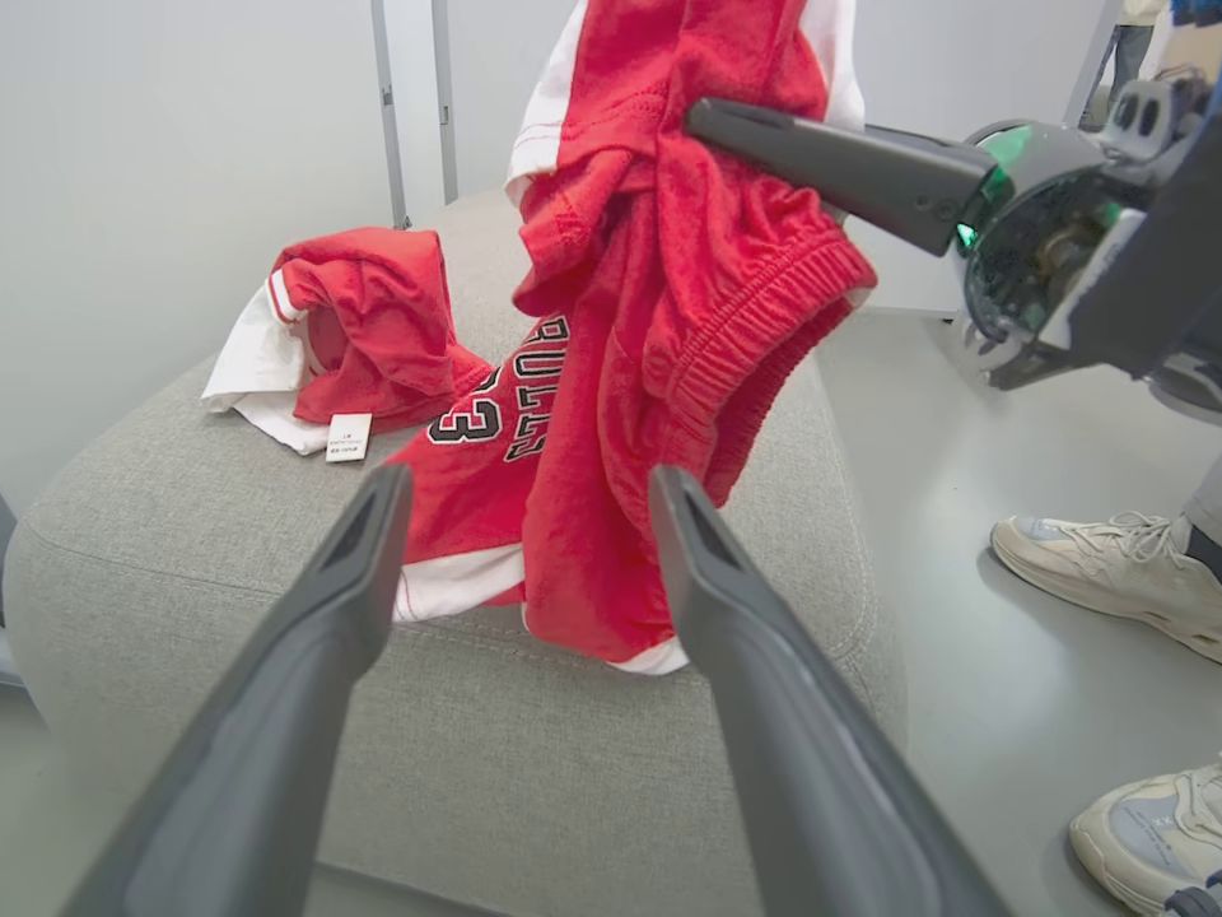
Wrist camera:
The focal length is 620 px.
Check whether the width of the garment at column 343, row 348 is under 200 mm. yes
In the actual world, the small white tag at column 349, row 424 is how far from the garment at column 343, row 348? approx. 5.0 cm
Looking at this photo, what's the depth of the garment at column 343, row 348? approx. 39.0 cm
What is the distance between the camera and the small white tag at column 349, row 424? approx. 37.9 cm
